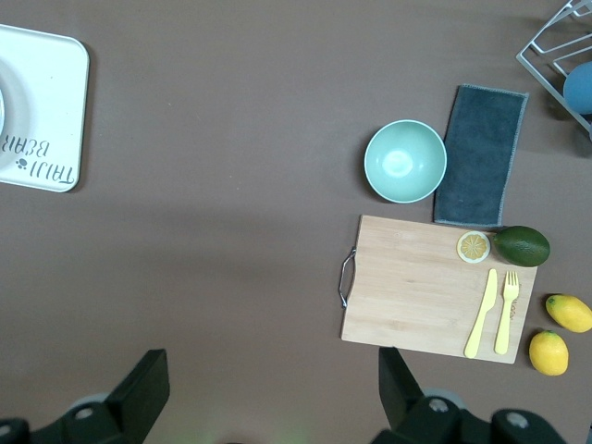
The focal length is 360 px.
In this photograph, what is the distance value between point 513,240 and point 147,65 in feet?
2.23

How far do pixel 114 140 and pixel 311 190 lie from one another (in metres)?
0.36

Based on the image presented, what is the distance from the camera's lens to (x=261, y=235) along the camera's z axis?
0.65 m

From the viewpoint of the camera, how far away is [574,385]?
671 millimetres

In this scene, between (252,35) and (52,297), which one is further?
(52,297)

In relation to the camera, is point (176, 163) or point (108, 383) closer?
point (176, 163)

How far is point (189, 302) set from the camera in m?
0.67

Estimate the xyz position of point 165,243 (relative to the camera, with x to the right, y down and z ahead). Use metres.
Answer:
(-0.242, 0.037, 0.652)

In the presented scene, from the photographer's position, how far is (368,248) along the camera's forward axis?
637 millimetres

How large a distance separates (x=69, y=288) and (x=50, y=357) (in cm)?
14.9

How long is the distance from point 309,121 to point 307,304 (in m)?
0.33

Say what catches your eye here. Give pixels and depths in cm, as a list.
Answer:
- cream bear-print tray (41, 92): 61.8 cm
- wooden cutting board (436, 288): 64.3 cm

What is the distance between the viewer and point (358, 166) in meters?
0.63

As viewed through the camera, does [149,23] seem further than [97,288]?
No

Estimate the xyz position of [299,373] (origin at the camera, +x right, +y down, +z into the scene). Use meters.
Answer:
(0.002, 0.286, 0.680)

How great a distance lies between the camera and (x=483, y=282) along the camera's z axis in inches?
25.21

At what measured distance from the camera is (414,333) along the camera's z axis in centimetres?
65.5

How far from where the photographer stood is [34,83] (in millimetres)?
617
